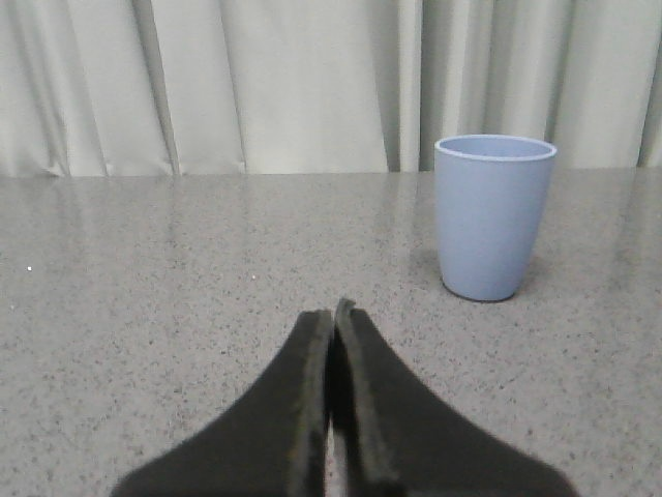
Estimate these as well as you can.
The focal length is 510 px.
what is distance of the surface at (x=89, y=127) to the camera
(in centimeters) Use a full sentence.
The estimated depth of the surface at (x=89, y=127) from the camera is 66.3 centimeters.
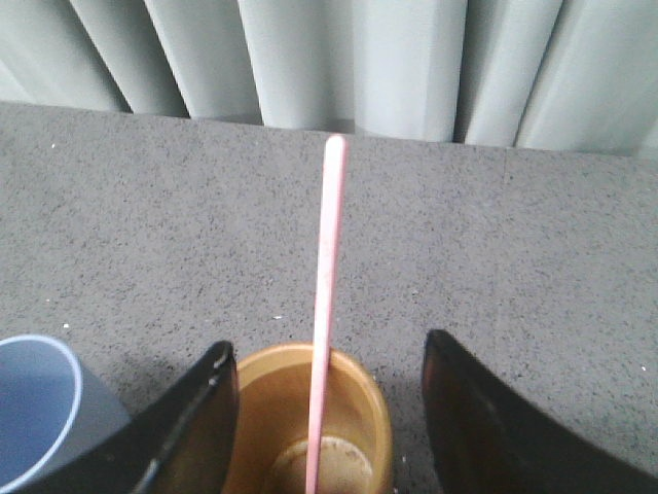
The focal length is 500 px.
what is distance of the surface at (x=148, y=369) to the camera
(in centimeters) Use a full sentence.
The estimated depth of the surface at (x=148, y=369) from the camera is 36.0 centimeters.
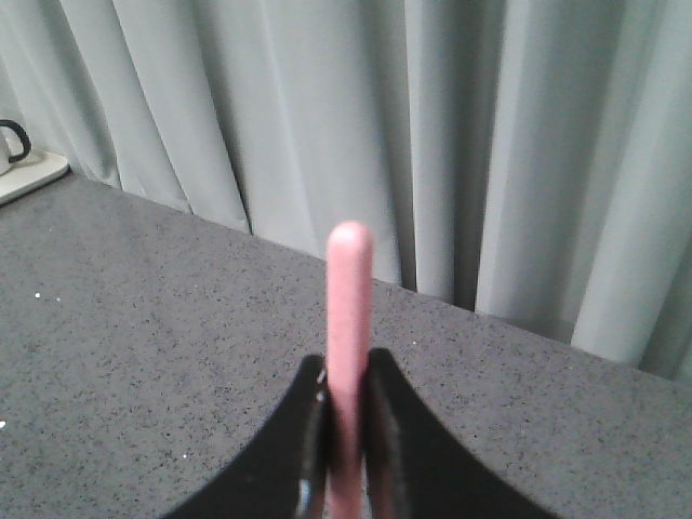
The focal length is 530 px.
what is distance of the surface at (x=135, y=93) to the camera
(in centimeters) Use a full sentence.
The estimated depth of the surface at (x=135, y=93) from the camera is 58.8 centimeters.
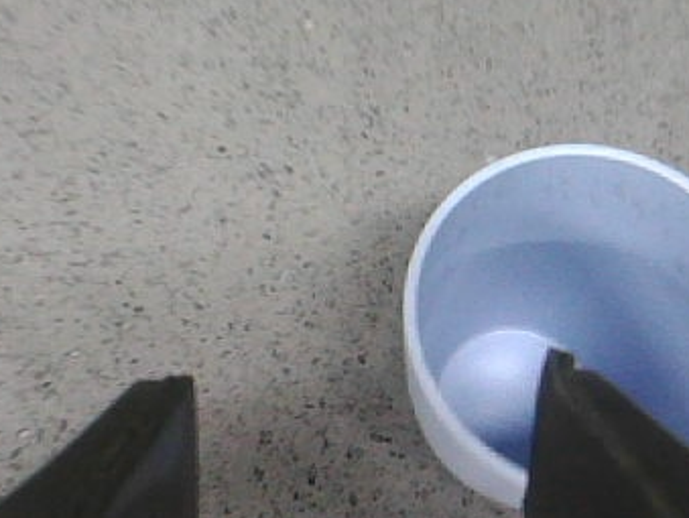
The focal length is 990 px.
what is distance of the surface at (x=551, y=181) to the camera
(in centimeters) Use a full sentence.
The estimated depth of the surface at (x=551, y=181) from the camera is 23.3 centimeters.
